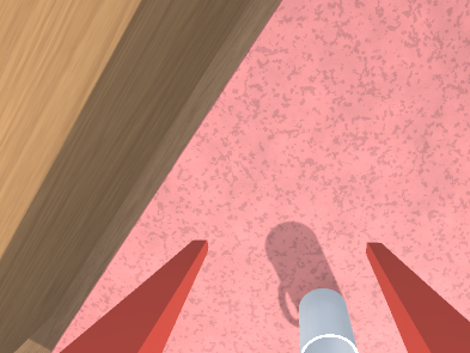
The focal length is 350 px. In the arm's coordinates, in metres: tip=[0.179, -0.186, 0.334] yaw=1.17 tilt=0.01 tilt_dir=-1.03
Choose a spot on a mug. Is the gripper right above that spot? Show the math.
Mug: at (325, 352)
Spot straight below the gripper: (290, 130)
Offset right in the picture: about 0.053 m
Offset up in the picture: about -0.294 m
Picture right, in the arm's axes = (cos(yaw), sin(yaw)) = (cos(1.17), sin(1.17)) = (0.390, 0.921)
Picture up, in the arm's axes = (-sin(yaw), cos(yaw)) = (-0.921, 0.390)
Move = offset right * picture right + offset up * picture up = 0.053 * (0.390, 0.921) + (-0.294) * (-0.921, 0.390) = (0.291, -0.066) m
Target = tip + move = (0.179, -0.186) + (0.291, -0.066) = (0.470, -0.252) m
Length of the move = sqrt(0.291^2 + (-0.066)^2) = 0.298 m
Lined up (within 0.02 m)? 0.298 >= 0.02, so no
